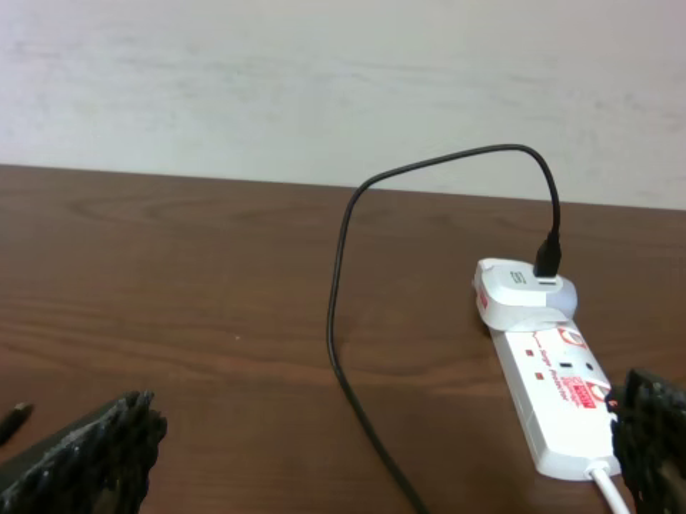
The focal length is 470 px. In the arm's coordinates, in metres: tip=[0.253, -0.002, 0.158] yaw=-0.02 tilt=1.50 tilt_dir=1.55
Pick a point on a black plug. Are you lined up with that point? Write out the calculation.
Black plug: at (548, 257)
Where the gripper would land if lowered vertically: below the image
Error right in the image ≈ 0.133 m
Error up in the image ≈ 0.231 m
Image right, in the arm's axes = (cos(yaw), sin(yaw)) = (cos(-0.02), sin(-0.02)) = (1.000, -0.020)
Image up, in the arm's axes = (-sin(yaw), cos(yaw)) = (0.020, 1.000)
Move = error right × image right + error up × image up = 0.133 × (1.000, -0.020) + 0.231 × (0.020, 1.000) = (0.138, 0.228) m
New position = tip + move = (0.253, -0.002) + (0.138, 0.228) = (0.391, 0.226) m
Length of the move = √(0.138² + 0.228²) = 0.267 m
Lined up (within 0.02 m)? 0.267 ≥ 0.02, so no
